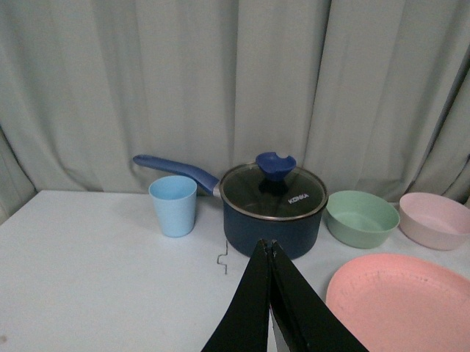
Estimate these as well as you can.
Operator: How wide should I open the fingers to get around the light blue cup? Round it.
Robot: Around 6 centimetres, I'd say.
